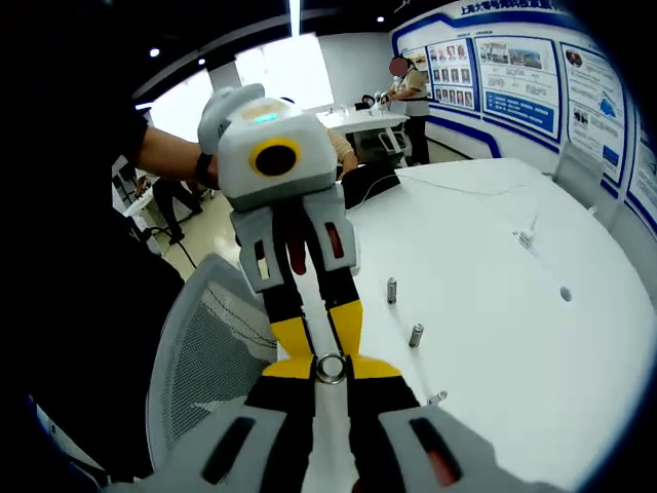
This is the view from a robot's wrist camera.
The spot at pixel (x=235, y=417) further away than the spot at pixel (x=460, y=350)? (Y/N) N
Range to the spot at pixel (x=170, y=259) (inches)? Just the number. 85.6
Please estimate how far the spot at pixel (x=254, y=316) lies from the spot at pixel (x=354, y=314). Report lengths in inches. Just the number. 12.4
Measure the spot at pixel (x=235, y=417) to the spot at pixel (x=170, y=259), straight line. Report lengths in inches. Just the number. 115.4
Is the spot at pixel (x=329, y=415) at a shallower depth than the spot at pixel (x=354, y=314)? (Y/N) N
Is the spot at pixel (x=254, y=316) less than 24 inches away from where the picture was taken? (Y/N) Y
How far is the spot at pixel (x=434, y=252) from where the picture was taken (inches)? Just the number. 16.7
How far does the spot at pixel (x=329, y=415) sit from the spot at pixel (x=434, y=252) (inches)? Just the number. 14.5
